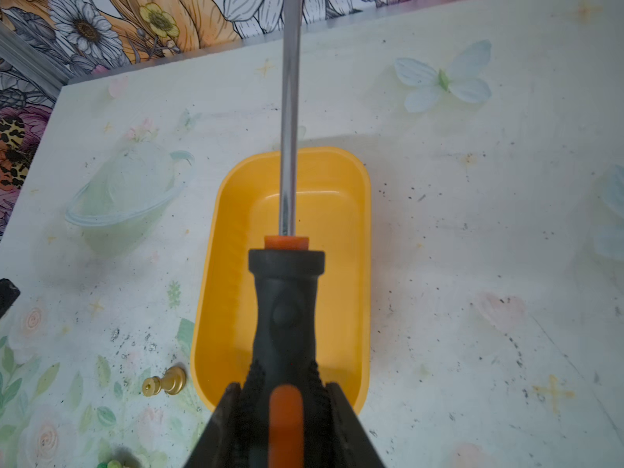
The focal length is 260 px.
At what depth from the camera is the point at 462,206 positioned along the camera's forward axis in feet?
0.932

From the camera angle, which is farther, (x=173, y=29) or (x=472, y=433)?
(x=173, y=29)

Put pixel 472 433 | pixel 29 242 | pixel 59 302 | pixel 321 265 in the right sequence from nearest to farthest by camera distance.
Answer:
pixel 321 265 < pixel 472 433 < pixel 59 302 < pixel 29 242

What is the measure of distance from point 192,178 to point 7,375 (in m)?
0.418

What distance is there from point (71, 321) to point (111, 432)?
17.0 cm

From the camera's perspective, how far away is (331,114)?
1.163 ft

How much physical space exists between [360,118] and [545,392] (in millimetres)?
307

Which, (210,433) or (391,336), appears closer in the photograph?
(210,433)

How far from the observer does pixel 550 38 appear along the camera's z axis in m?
0.317

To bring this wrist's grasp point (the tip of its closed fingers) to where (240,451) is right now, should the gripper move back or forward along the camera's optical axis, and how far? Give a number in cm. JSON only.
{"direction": "back", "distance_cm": 2.5}

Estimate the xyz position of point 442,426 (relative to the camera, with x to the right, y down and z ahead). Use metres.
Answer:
(0.111, 0.156, 0.233)

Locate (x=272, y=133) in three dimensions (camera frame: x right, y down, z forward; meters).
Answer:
(-0.057, -0.130, 0.367)

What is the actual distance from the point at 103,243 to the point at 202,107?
0.259 meters

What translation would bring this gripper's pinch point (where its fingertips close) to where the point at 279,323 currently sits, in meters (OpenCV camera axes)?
(0.001, -0.029, -0.015)

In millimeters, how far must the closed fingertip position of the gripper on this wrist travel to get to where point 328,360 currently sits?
186

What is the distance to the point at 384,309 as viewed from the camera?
0.268 m

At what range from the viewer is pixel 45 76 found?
1.856 feet

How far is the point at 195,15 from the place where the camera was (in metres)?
0.447

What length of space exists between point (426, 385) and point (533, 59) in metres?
0.338

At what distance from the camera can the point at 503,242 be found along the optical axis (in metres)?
0.267

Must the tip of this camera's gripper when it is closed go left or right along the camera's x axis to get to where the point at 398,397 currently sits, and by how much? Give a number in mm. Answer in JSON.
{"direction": "right", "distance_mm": 89}

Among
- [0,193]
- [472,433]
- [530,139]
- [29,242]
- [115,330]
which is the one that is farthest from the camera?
[0,193]

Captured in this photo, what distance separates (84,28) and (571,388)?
856 mm

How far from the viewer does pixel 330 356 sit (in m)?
0.264

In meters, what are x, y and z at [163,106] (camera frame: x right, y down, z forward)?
(-0.263, -0.209, 0.441)

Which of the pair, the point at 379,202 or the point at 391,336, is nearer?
the point at 391,336

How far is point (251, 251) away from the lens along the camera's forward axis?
0.082 metres
